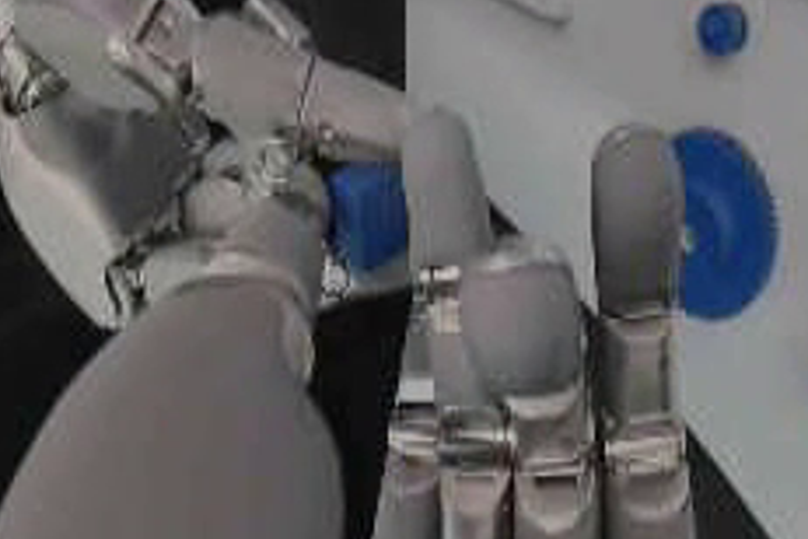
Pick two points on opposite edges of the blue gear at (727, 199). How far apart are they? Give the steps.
Physical size ≈ 4.7 cm
Edge pixels: (726, 133), (730, 315)
Size in the image = √((730 - 726)² + (315 - 133)²) = 182 px
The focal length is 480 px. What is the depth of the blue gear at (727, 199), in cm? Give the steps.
Distance from the camera = focal length × physical size / size in the image = 480 × 4.7 / 182 = 12.4 cm
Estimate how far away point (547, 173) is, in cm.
19.4
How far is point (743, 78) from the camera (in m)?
0.108
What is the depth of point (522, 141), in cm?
20.1
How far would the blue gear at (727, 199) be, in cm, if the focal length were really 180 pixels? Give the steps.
Distance from the camera = focal length × physical size / size in the image = 180 × 4.7 / 182 = 4.6 cm
